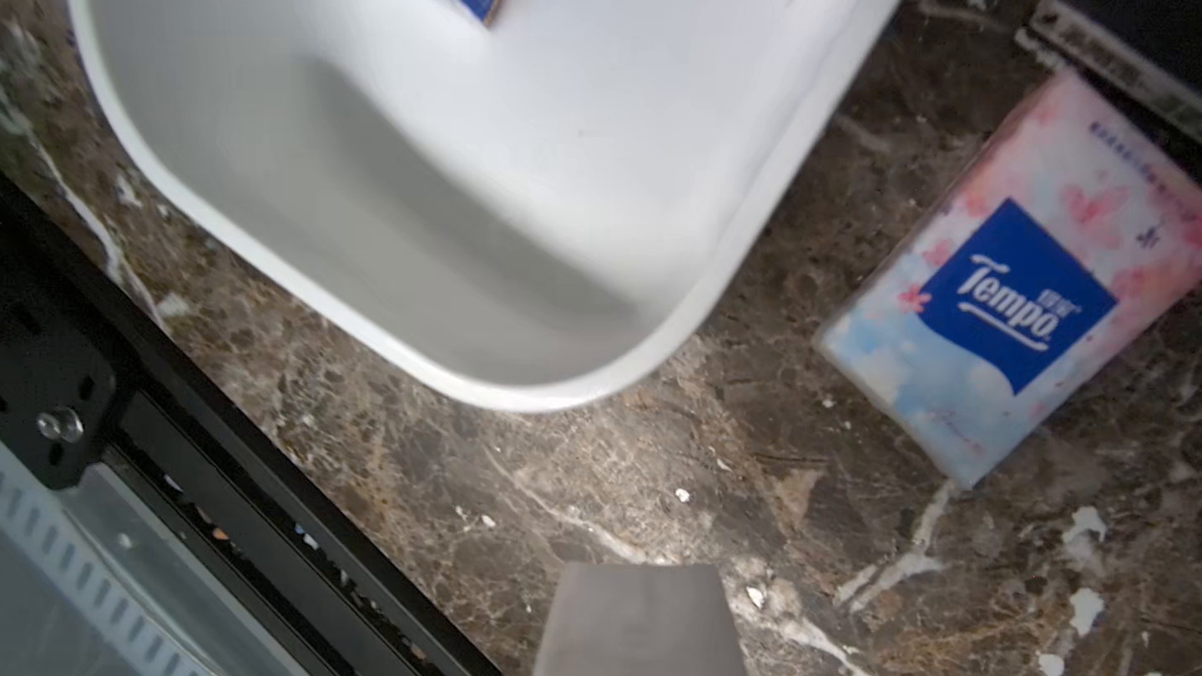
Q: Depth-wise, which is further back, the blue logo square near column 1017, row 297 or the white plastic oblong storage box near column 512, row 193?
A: My answer is the white plastic oblong storage box.
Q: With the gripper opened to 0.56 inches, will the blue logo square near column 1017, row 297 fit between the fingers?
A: Nope
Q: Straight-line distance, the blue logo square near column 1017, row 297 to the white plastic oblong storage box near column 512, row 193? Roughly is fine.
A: Looks like 14 centimetres.
